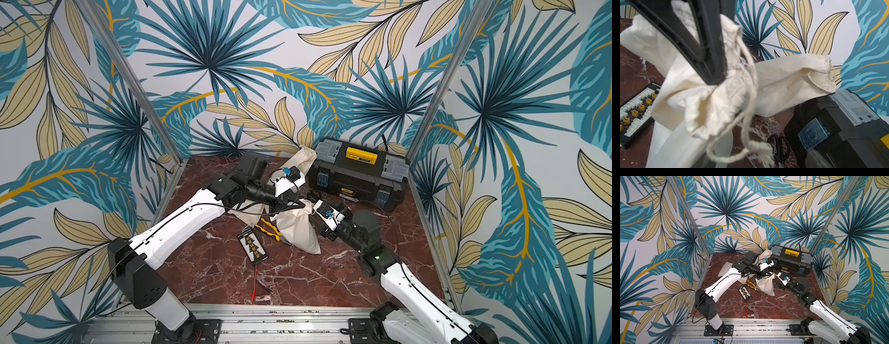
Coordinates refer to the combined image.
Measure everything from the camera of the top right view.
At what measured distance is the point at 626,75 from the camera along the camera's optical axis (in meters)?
0.38

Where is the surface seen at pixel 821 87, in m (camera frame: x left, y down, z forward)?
(-0.156, 0.007, 0.313)

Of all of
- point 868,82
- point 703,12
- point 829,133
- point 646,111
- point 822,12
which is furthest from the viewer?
point 822,12

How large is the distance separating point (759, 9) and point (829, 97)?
20.31 inches

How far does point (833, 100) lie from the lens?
0.33 metres

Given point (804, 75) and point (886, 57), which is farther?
point (886, 57)

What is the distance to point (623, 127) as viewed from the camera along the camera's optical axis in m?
0.29

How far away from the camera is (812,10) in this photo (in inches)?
19.59

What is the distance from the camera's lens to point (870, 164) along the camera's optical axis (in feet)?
0.80

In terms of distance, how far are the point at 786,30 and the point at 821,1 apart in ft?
0.53

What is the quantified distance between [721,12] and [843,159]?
332 millimetres

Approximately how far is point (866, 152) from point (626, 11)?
2.886ft

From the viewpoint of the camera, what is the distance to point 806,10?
0.51 metres

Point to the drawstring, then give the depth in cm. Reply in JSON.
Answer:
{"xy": [754, 90], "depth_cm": 6.7}

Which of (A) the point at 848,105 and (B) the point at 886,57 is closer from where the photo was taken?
(A) the point at 848,105

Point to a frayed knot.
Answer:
(761, 150)

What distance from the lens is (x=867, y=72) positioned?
43.0cm

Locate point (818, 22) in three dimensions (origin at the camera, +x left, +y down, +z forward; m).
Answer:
(-0.236, -0.213, 0.495)

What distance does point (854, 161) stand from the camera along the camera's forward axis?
25.7 cm
